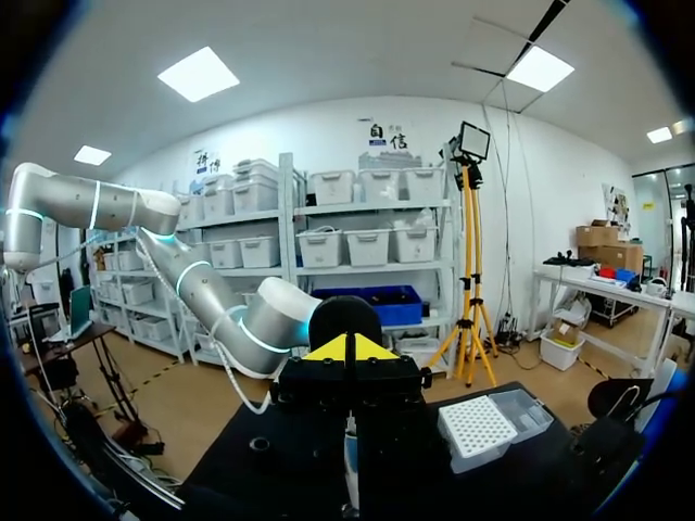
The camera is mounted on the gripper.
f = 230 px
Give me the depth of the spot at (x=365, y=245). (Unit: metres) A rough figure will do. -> 1.44 m or so.
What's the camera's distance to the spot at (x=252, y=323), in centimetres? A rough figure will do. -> Looks like 31 cm.
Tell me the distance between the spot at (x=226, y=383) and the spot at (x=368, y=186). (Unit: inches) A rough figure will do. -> About 77 in.
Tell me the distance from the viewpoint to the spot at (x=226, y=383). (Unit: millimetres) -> The depth is 1484 mm.
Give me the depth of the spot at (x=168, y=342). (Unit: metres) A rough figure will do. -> Depth: 1.82 m.
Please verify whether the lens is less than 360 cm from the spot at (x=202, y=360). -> Yep.
